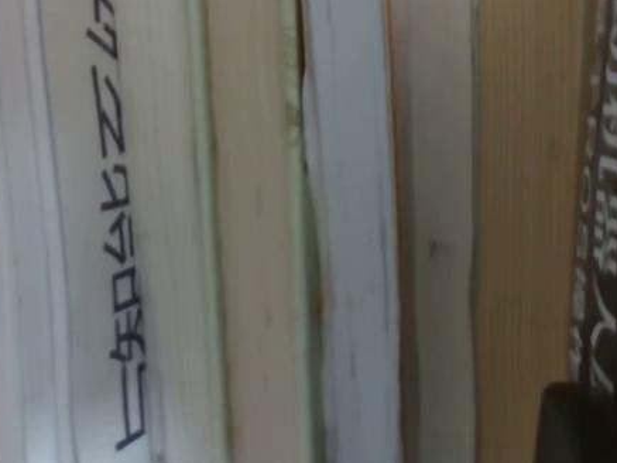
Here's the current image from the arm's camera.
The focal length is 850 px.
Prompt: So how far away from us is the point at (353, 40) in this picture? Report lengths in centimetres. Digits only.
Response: 15

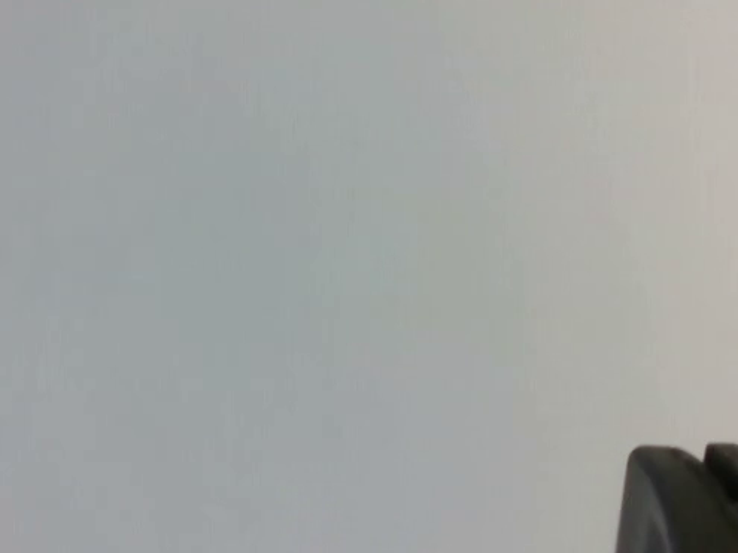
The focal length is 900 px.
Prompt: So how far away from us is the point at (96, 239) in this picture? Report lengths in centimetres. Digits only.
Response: 36

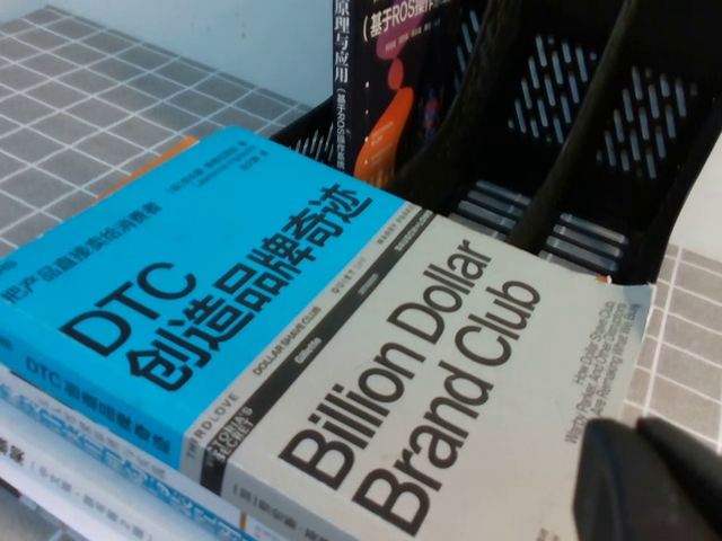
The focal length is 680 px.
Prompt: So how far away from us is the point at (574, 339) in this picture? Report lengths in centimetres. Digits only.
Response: 29

